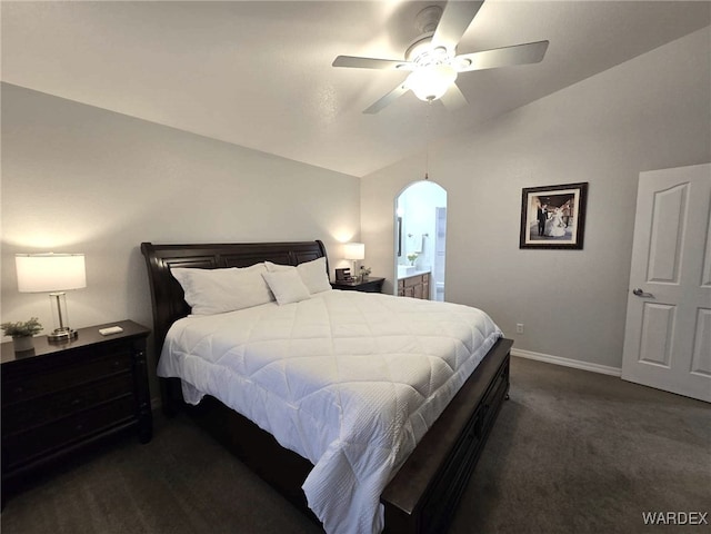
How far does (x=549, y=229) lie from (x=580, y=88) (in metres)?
1.44

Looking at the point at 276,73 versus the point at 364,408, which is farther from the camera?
the point at 276,73

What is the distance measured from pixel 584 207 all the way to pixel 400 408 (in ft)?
10.2

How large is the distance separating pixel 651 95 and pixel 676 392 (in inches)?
106

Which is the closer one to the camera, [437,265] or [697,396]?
[697,396]

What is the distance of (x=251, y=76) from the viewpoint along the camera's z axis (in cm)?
221

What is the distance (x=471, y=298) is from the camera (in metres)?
3.87

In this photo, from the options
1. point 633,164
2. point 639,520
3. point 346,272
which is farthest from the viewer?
point 346,272

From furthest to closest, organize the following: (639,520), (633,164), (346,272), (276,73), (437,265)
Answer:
1. (437,265)
2. (346,272)
3. (633,164)
4. (276,73)
5. (639,520)

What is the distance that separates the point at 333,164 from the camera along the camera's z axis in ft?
13.3

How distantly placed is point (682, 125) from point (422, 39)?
2518 millimetres

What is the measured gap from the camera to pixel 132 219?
7.86 feet

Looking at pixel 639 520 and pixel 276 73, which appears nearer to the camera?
pixel 639 520

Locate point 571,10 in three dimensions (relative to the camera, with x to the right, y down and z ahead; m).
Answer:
(1.53, -1.82, 2.09)

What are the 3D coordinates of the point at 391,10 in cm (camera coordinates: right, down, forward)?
(23, -163, 187)

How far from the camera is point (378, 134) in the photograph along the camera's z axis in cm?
351

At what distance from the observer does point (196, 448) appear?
2.02m

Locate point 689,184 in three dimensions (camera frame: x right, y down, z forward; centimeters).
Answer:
(283, -70, 250)

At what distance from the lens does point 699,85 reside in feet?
8.20

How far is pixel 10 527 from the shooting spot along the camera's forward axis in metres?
1.45

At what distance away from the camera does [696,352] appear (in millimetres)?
2562

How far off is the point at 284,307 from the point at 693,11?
3.96 meters

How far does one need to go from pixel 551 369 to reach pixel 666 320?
1069 millimetres
